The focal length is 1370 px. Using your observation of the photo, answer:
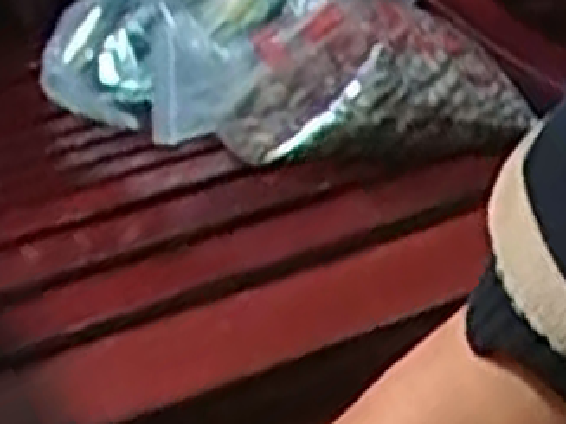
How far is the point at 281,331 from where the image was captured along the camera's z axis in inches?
28.64

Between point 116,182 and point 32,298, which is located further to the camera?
point 116,182

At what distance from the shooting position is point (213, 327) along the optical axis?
28.64 inches

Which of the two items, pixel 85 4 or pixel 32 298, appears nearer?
pixel 32 298

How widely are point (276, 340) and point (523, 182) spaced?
0.327 m

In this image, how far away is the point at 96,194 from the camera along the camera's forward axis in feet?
2.752

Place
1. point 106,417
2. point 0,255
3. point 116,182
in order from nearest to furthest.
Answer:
point 106,417
point 0,255
point 116,182

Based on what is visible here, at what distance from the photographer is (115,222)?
803 mm

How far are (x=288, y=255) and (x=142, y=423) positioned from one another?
14.1 centimetres

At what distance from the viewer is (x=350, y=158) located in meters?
0.823

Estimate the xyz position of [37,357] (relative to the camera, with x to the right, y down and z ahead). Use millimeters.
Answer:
(-124, 74, 698)

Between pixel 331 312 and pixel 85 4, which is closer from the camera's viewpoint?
pixel 331 312

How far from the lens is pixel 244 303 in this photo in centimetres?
74.2

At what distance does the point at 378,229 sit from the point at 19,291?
0.204 m

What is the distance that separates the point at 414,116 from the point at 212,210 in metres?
0.135

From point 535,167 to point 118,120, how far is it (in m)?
0.557

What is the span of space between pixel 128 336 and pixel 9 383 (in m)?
0.068

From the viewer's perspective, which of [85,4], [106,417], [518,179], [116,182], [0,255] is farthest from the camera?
[85,4]

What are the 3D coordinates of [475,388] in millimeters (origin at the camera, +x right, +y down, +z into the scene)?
(59, 55, 420)

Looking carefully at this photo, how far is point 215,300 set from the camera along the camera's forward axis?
2.426ft

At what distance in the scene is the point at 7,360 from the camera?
0.700 m

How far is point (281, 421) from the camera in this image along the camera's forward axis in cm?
70.5

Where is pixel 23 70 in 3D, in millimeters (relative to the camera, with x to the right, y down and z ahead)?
(-200, -109, 1068)
